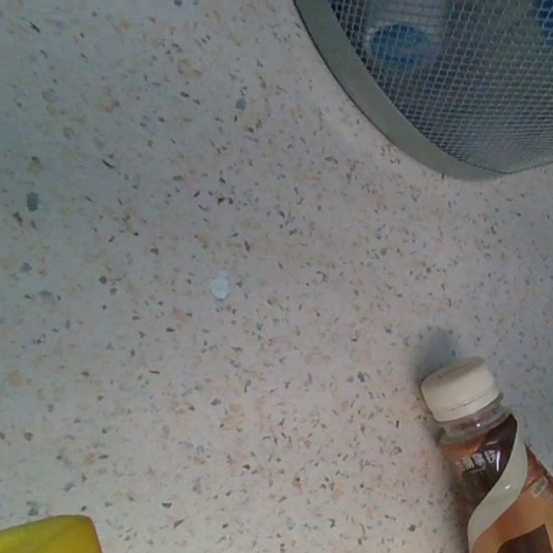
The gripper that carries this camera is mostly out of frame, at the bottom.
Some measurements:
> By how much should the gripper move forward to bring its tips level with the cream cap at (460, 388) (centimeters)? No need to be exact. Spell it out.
fourteen centimetres
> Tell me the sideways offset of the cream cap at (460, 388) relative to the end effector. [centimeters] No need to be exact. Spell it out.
right by four centimetres
